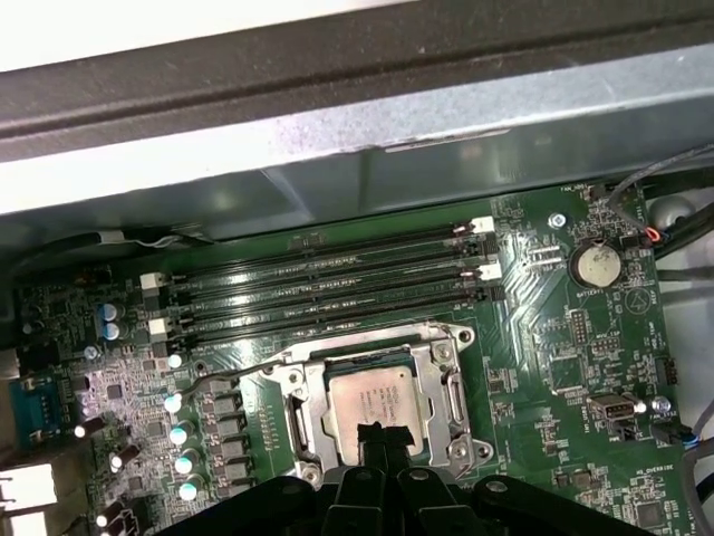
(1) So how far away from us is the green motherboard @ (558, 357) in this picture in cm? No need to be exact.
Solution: 21 centimeters
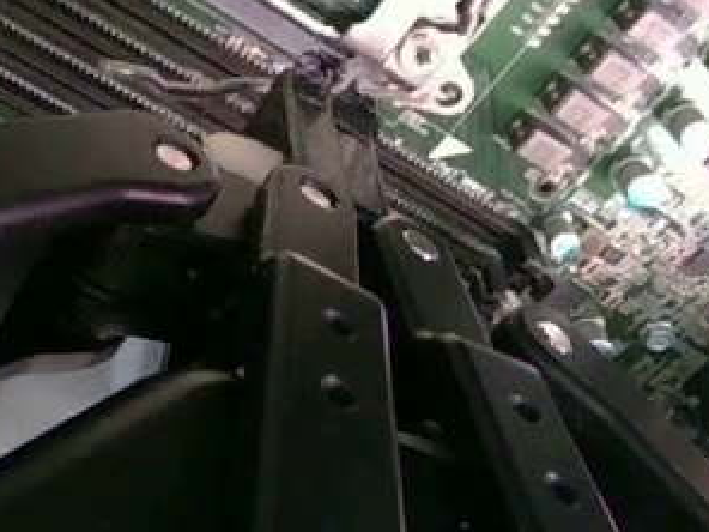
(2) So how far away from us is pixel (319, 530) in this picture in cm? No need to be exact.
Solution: 7 centimeters
